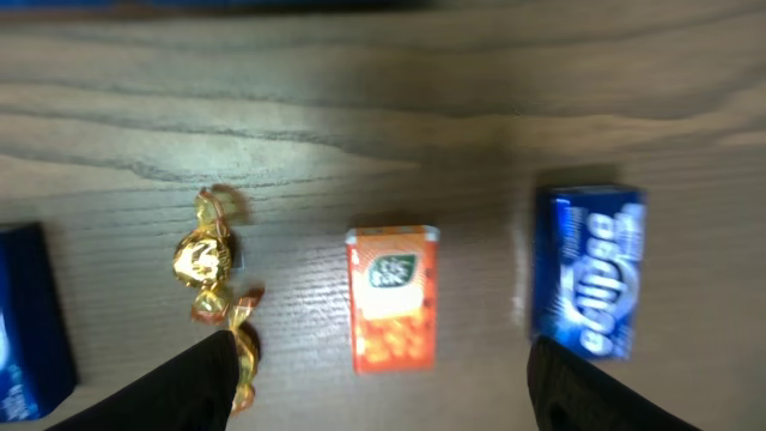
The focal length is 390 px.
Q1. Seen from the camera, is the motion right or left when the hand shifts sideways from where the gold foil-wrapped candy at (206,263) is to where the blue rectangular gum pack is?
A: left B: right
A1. B

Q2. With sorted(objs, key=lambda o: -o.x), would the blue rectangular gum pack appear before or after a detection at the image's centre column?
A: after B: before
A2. B

